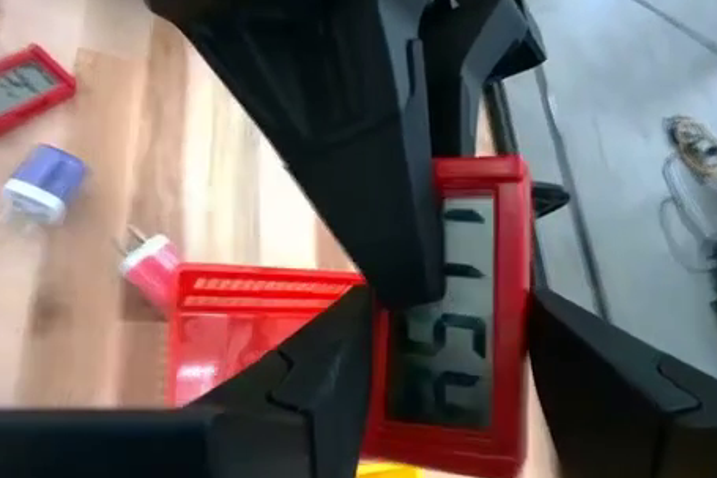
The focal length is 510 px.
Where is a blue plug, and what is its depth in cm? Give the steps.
Location: (44, 183)
Endpoints: (22, 218), (67, 151)
Apparent size = sqrt((67 - 22)**2 + (218 - 151)**2) = 81 px
Real size ~ 4.6 cm
Distance from the camera = focal length * real size / apparent size = 510 * 4.6 / 81 = 29.0 cm
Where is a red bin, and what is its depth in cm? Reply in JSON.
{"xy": [270, 300], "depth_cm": 33.5}
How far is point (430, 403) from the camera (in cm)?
10.0
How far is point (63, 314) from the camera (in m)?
0.285
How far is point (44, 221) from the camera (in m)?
0.297
